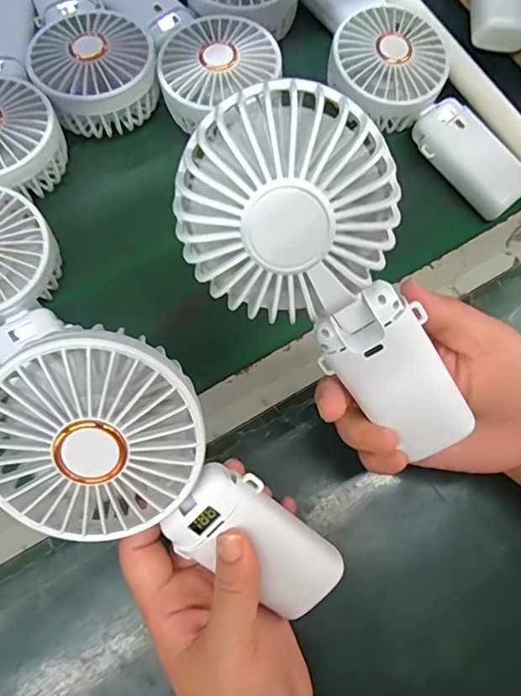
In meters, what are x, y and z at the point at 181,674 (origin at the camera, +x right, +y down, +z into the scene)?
(-0.035, 0.145, 0.214)

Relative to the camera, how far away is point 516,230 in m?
0.383

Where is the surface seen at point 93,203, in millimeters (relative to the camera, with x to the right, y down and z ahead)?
(-119, -102, 377)

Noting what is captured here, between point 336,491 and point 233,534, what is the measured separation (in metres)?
0.109

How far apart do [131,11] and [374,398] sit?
1.186ft

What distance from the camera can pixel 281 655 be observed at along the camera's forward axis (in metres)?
0.231

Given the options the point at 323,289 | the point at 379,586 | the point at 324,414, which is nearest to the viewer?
the point at 323,289

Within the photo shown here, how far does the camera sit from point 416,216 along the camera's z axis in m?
0.420

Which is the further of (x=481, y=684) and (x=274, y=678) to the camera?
(x=481, y=684)

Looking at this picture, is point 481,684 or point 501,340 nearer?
point 501,340

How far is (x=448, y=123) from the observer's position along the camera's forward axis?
0.385 m

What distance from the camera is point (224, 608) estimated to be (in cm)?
21.1

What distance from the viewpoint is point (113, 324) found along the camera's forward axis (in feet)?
1.218

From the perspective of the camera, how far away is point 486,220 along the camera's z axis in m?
0.390

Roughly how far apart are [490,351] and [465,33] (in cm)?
29.4

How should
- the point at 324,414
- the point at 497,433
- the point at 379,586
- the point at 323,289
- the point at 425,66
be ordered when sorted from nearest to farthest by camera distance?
the point at 323,289, the point at 324,414, the point at 497,433, the point at 379,586, the point at 425,66

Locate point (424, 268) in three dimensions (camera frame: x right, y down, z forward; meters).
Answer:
(0.119, -0.056, 0.369)

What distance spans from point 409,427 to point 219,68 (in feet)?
0.943

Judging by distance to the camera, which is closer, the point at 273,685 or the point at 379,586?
the point at 273,685

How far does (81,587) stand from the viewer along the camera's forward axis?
0.930 feet

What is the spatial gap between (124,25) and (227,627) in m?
0.403

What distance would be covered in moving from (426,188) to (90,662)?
0.400 metres

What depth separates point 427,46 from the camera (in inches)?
15.53
